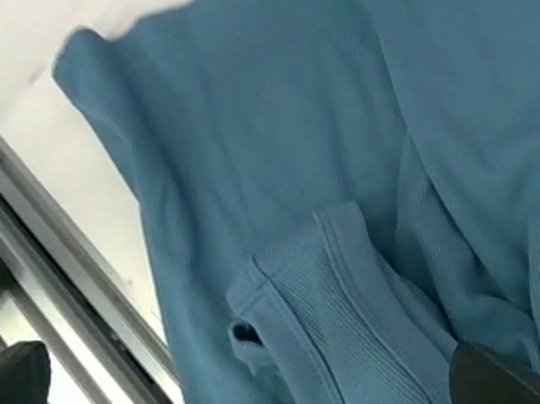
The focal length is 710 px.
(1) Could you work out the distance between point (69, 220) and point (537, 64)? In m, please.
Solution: 0.250
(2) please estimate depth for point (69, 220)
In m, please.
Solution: 0.395
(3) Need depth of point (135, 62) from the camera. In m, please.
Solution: 0.384
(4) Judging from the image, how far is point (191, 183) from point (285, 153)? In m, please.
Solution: 0.051
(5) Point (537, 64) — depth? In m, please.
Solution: 0.308
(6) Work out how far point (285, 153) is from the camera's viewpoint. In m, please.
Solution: 0.351
